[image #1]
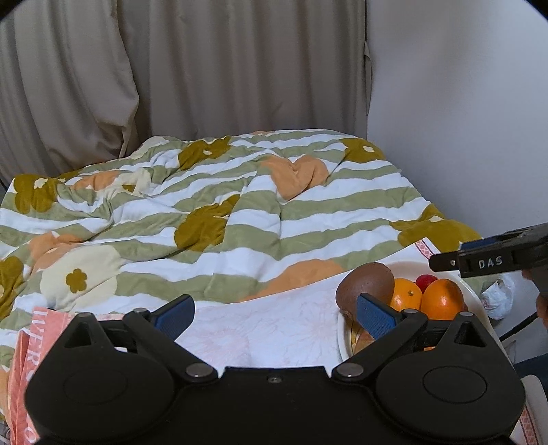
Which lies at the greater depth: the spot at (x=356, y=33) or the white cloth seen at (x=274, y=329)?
The spot at (x=356, y=33)
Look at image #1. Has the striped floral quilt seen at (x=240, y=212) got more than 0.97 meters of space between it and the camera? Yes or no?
No
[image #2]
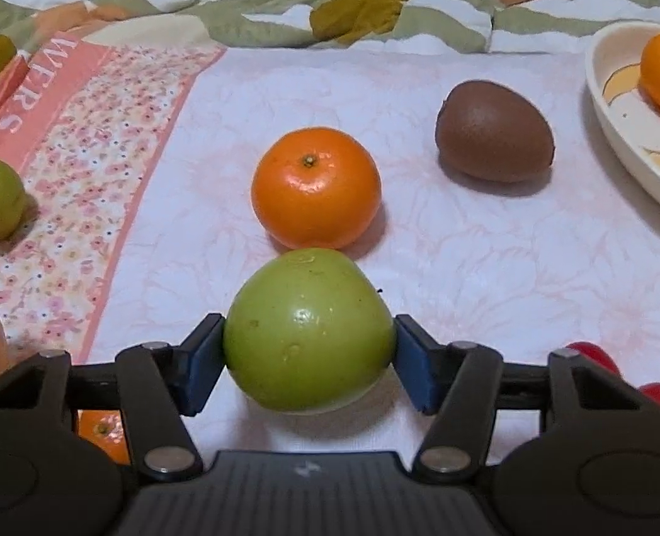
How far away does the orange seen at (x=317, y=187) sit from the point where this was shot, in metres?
0.193 meters
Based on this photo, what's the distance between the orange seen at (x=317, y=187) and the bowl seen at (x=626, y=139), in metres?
0.160 meters
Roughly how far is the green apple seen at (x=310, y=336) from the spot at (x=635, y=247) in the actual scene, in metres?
0.185 meters
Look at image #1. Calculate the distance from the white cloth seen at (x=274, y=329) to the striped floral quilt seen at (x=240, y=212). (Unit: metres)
0.415 meters
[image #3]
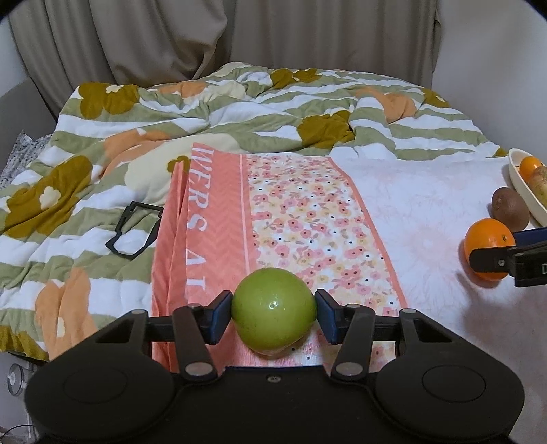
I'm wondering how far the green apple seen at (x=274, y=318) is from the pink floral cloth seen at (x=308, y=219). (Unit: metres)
0.122 meters
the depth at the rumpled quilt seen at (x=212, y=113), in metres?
0.710 meters
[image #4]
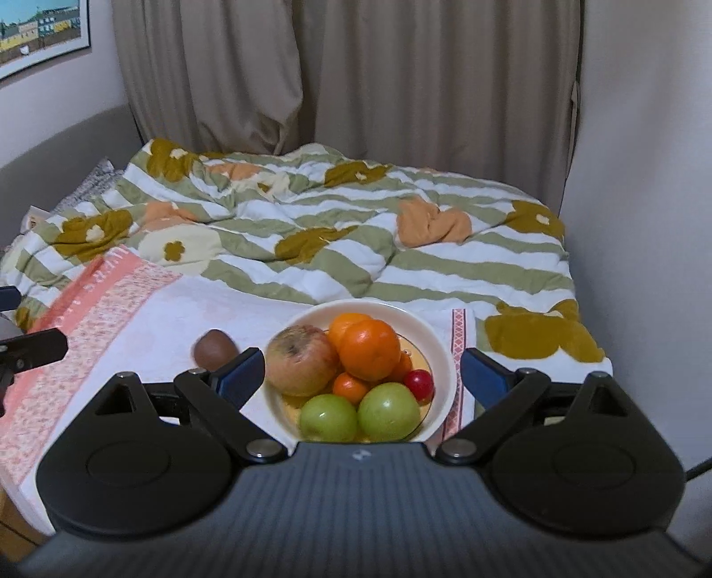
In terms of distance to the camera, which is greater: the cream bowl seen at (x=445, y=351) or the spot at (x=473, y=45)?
The spot at (x=473, y=45)
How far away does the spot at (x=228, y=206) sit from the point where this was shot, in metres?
1.024 meters
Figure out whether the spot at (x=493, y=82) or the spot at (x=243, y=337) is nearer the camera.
The spot at (x=243, y=337)
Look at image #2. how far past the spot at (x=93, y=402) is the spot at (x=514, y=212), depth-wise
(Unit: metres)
0.136 meters
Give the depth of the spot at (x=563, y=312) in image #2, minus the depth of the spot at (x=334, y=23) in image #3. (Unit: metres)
-0.707 meters
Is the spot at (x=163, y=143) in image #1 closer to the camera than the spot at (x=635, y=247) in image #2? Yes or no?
No
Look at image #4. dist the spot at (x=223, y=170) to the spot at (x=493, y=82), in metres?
1.103 meters
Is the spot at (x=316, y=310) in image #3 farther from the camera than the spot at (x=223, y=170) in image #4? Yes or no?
No
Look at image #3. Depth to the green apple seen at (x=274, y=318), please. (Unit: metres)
0.126 meters
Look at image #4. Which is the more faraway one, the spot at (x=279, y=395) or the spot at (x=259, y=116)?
The spot at (x=259, y=116)
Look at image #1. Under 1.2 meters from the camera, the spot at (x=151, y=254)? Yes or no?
Yes
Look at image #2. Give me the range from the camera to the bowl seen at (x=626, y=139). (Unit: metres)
0.198 meters
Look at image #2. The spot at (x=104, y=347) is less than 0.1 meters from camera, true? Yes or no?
No
